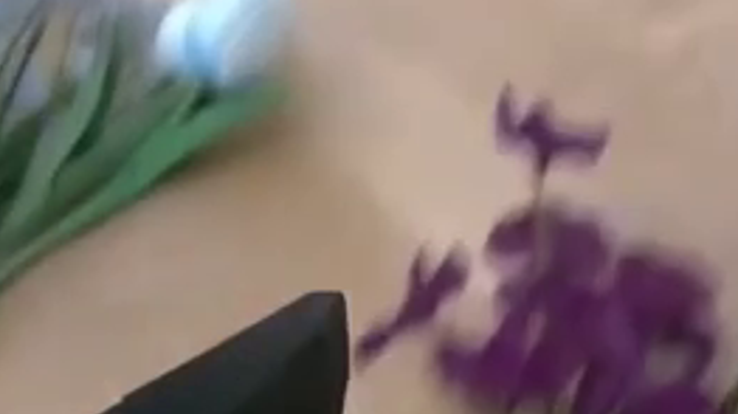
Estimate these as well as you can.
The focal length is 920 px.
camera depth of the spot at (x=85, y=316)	357 millimeters
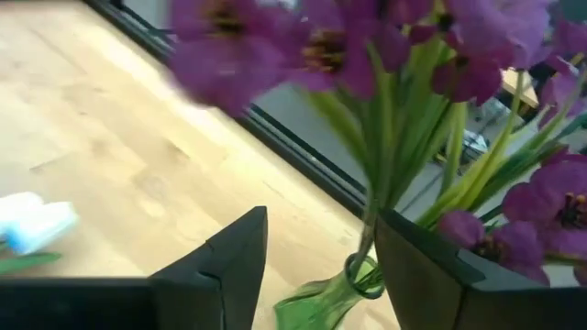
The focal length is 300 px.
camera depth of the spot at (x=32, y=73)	384 millimeters
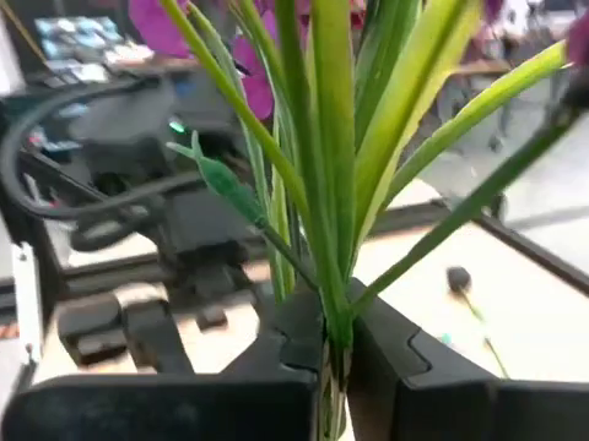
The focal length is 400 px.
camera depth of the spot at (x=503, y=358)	462 millimeters
